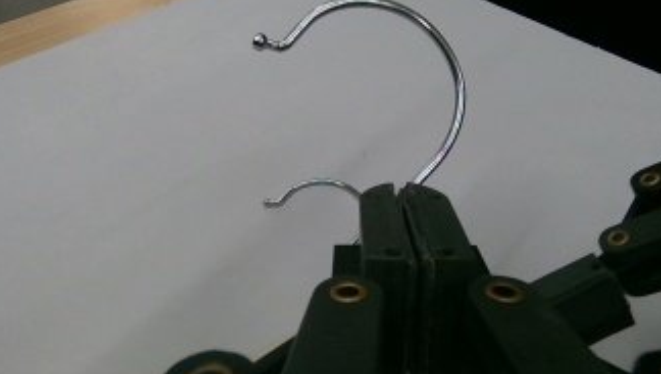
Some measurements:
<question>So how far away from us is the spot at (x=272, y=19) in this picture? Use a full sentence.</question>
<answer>In this image, the depth of the spot at (x=272, y=19) is roughly 34.3 cm.</answer>
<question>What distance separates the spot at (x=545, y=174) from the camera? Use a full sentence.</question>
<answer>The range from the camera to the spot at (x=545, y=174) is 23.9 cm.</answer>
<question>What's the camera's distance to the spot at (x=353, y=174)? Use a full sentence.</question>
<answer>The distance between the lens and the spot at (x=353, y=174) is 24.0 cm.</answer>
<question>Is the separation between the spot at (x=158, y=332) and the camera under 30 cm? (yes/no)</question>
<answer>yes</answer>
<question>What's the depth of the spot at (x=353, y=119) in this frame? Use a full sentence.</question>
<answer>In this image, the depth of the spot at (x=353, y=119) is roughly 26.9 cm.</answer>
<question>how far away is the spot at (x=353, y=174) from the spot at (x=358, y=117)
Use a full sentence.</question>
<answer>The distance from the spot at (x=358, y=117) to the spot at (x=353, y=174) is 4.7 cm.</answer>
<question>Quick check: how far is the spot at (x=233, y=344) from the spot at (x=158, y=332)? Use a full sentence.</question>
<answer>The spot at (x=158, y=332) lies at a distance from the spot at (x=233, y=344) of about 3.2 cm.</answer>
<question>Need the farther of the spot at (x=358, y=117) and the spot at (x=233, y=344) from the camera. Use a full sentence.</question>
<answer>Out of the spot at (x=358, y=117) and the spot at (x=233, y=344), the one further from the camera is the spot at (x=358, y=117).</answer>
